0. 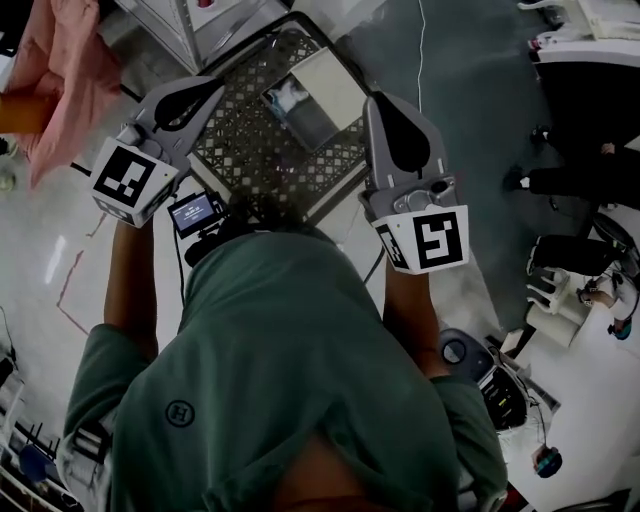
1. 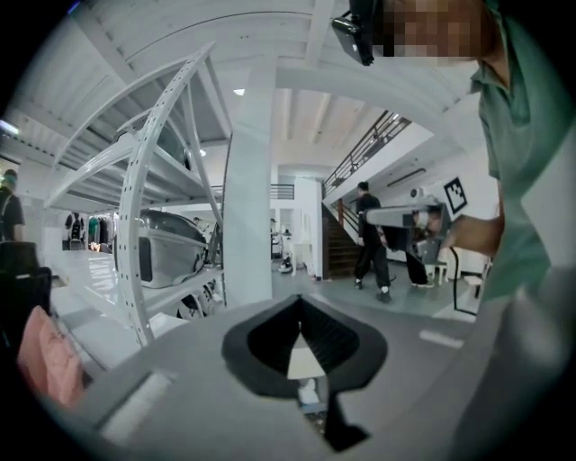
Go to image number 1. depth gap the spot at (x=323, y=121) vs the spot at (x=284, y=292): 3.52 m.
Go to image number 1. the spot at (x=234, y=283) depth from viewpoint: 0.57 m.
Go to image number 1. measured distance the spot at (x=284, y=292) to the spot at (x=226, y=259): 1.65 m.
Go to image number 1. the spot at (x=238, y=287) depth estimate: 0.57 m.
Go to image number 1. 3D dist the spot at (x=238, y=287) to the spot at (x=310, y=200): 2.98 m.
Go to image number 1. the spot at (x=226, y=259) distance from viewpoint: 0.57 m.
